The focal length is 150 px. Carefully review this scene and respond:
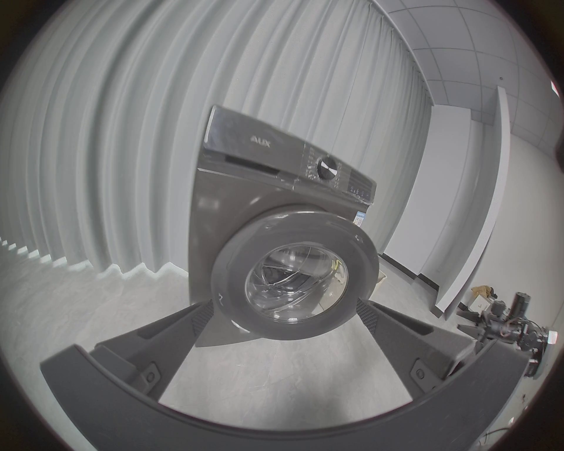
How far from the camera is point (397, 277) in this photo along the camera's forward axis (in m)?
1.794

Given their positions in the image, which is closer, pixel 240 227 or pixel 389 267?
pixel 240 227

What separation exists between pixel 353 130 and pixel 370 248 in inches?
42.98

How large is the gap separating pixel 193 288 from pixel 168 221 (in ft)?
1.852

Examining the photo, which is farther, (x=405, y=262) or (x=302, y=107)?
(x=405, y=262)

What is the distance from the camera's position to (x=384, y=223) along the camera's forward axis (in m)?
1.902

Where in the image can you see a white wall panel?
(470, 200)

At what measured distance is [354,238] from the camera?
33.7 centimetres

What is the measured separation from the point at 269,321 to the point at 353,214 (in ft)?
1.538

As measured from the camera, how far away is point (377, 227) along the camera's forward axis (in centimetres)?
185.4

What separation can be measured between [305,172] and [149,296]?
96.6cm

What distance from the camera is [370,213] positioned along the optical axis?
5.262 feet

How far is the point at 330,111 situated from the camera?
0.862 meters

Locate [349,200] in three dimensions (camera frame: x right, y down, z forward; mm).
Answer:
(222, -81, 475)

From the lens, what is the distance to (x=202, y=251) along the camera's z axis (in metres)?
0.334

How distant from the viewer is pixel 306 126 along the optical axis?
818 mm

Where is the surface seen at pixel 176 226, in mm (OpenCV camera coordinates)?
(-587, 5, 744)

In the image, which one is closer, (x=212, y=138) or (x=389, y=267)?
(x=212, y=138)
